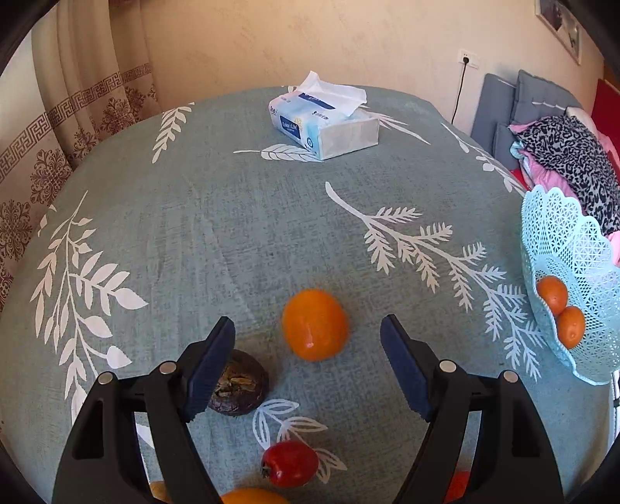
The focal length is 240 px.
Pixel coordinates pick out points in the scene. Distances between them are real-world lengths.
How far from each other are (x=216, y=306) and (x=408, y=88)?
49.71 inches

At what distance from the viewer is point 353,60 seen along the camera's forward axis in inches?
29.98

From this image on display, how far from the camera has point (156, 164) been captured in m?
0.265

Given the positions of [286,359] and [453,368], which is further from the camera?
[286,359]

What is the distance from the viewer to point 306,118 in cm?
23.3

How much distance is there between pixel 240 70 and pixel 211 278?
3.172 feet

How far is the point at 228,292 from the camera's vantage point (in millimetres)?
163

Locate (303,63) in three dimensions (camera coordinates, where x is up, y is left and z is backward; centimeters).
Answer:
(79.8, 1.3, -75.1)

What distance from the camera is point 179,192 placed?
0.227 m

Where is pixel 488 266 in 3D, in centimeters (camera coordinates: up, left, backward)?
(-0.9, -16.5, -17.3)

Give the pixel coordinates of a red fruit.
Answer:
(289, 463)

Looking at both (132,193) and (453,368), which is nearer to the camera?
(453,368)

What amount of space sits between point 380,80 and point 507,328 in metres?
1.140

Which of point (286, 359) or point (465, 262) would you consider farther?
point (465, 262)

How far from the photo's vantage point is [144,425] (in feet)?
0.332

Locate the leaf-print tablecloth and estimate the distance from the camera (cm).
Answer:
(194,233), 19.5 cm

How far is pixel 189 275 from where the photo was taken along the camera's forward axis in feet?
0.561

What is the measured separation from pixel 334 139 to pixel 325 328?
0.669 ft

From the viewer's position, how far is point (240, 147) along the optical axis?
27.6 cm

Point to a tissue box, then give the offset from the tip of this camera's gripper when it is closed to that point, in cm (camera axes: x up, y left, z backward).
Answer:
(326,120), offset (17.7, -2.0, -9.2)
